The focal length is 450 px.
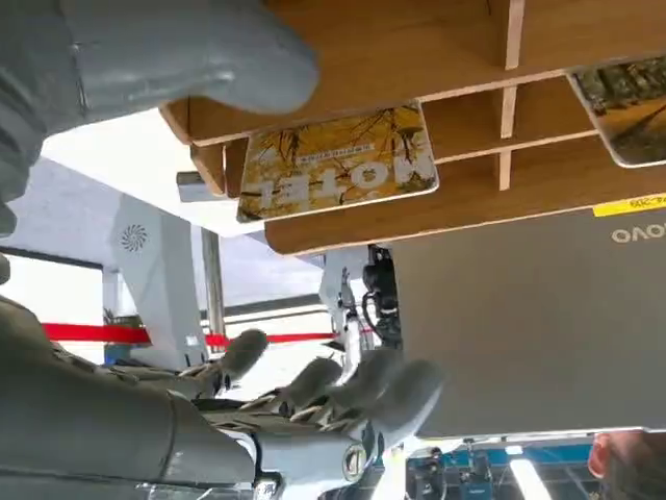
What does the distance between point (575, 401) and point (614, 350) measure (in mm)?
40

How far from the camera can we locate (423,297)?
324mm

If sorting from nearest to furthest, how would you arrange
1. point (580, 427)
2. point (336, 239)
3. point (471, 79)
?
point (471, 79), point (336, 239), point (580, 427)

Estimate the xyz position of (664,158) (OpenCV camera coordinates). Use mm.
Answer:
(79, -22, 110)

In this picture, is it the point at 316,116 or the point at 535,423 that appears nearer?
the point at 316,116

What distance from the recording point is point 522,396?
0.279 m

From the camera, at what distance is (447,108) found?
0.161m

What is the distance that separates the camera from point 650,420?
256 mm

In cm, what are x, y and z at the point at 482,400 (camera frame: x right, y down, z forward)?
(9.4, 9.5, 28.5)

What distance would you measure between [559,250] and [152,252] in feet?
4.428

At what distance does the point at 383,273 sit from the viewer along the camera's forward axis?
2.304 meters

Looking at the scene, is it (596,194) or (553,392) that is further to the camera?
(553,392)

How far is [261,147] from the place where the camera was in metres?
0.138

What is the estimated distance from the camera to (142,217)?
147.8 cm

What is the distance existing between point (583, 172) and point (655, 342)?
0.168 metres

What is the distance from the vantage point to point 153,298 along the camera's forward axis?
142.3 centimetres

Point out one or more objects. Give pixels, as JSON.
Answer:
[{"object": "yellow card", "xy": [338, 160]}]
